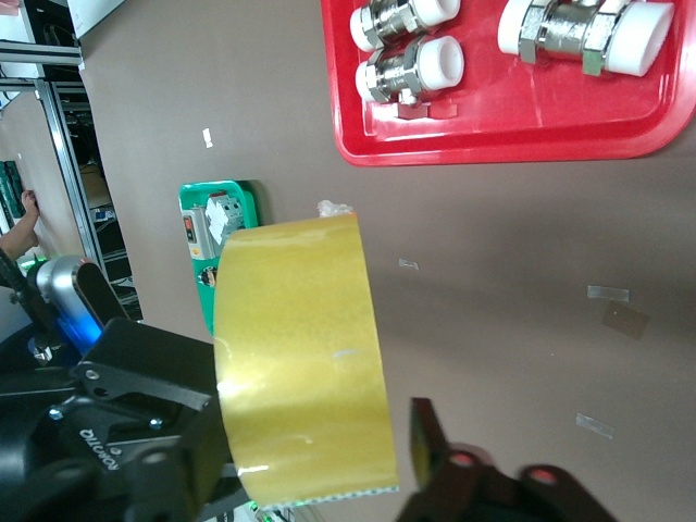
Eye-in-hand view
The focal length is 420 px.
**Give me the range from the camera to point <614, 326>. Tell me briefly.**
I'd estimate 0.351m.

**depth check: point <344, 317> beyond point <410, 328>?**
No

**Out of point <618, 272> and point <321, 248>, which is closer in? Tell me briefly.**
Going with point <321, 248>.

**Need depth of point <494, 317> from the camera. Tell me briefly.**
I'd estimate 0.434m.

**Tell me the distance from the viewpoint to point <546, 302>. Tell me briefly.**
0.389m, roughly.

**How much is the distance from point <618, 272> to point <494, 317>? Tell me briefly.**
About 0.127m.

